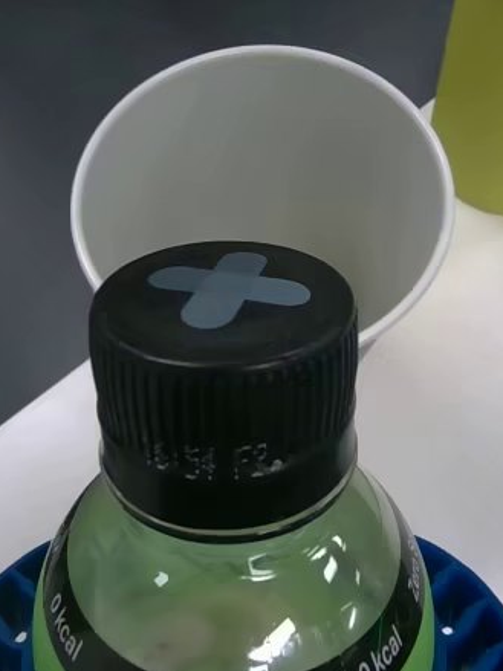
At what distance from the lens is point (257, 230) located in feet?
1.604

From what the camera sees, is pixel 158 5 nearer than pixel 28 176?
No

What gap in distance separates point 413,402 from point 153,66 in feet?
4.727

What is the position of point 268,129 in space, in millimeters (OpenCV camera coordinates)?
(11, -141, 413)

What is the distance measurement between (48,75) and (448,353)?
1.527 metres

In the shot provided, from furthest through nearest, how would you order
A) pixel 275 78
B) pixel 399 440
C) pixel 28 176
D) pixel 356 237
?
1. pixel 28 176
2. pixel 399 440
3. pixel 356 237
4. pixel 275 78

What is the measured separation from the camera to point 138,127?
0.376m

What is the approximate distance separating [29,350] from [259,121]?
42.66 inches

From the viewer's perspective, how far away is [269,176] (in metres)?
0.448

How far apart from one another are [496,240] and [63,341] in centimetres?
103.2

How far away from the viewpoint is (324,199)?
1.468ft

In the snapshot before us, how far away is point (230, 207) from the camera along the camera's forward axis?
0.468 metres

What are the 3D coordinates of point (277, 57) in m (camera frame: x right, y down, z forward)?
(0.016, -0.169, 0.365)

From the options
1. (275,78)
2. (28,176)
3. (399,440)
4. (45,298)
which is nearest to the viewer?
(275,78)

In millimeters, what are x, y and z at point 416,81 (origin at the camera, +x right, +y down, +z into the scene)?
(433, -665, 1584)

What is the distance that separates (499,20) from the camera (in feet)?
1.292

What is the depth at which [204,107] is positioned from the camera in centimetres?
39.4

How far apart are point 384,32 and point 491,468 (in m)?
1.499

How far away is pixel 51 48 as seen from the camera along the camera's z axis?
168.2cm

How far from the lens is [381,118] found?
1.155 ft

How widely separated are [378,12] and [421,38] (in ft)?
0.481

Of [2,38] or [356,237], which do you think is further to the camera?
[2,38]

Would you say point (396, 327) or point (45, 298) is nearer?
point (396, 327)
